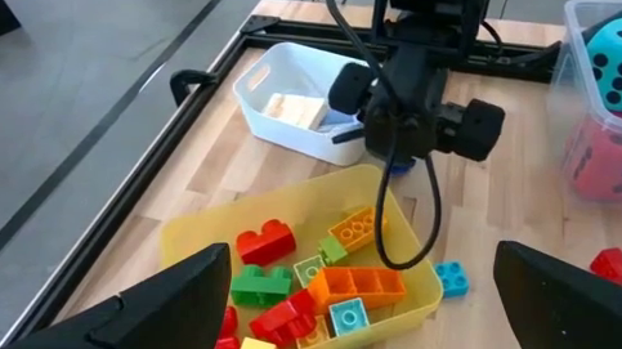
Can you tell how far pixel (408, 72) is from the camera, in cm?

About 31.9 centimetres

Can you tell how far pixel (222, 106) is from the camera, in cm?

About 69.3 centimetres

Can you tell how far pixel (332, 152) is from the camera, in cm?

About 57.0 centimetres

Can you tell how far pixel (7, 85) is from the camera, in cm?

About 241.6 centimetres

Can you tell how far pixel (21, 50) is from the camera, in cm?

About 265.0 centimetres

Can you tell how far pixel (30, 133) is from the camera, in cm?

About 212.9 centimetres

